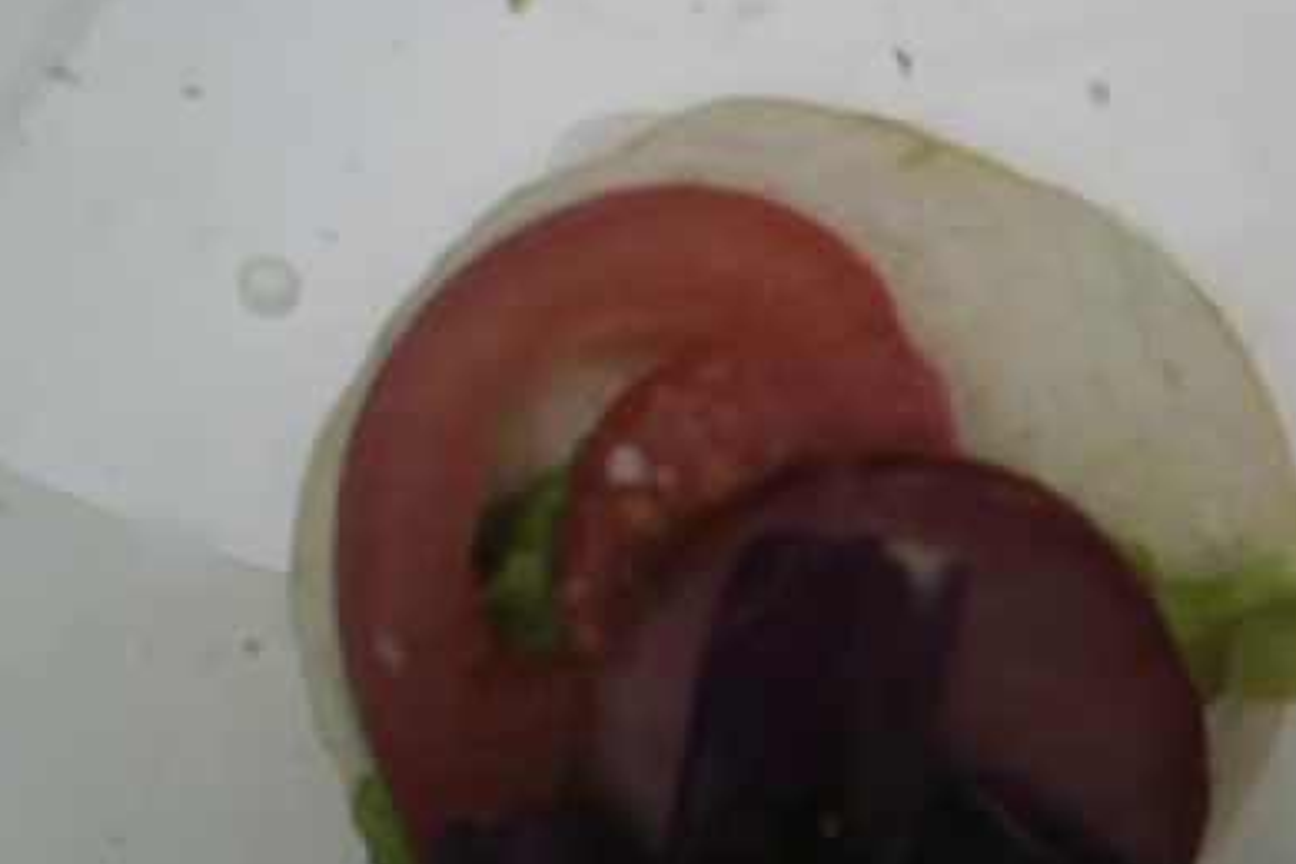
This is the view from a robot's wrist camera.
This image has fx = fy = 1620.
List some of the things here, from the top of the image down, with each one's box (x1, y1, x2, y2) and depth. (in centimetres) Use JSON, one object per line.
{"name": "red tomato slice", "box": [336, 186, 901, 847], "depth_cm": 13.6}
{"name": "red tomato slice", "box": [555, 336, 957, 651], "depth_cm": 13.8}
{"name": "green lettuce piece", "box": [472, 472, 568, 648], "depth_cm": 14.1}

